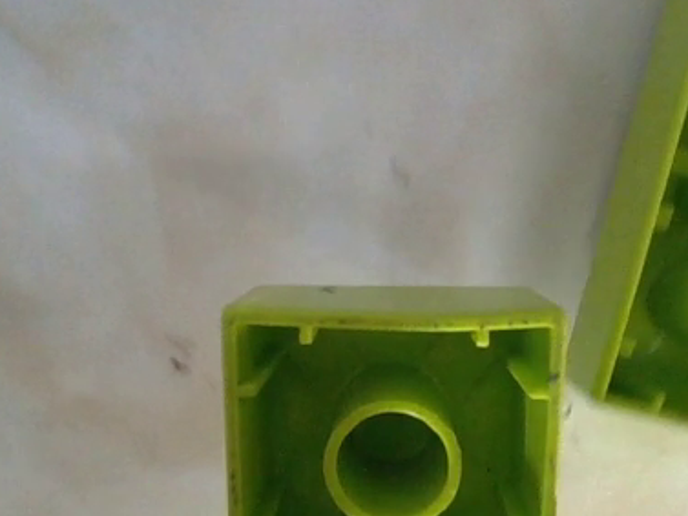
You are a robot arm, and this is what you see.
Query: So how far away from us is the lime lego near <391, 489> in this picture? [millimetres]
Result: 72 mm
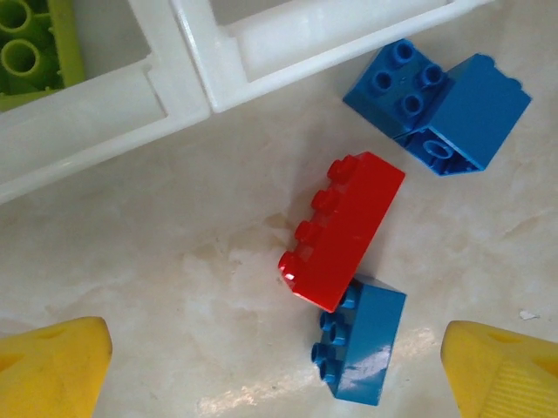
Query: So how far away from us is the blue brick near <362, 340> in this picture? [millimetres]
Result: 138 mm
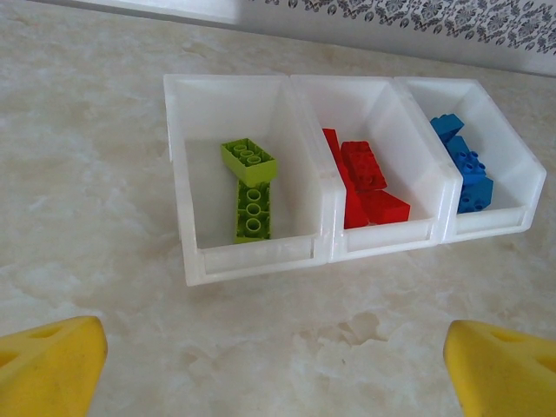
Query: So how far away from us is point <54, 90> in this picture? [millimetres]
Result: 371 mm
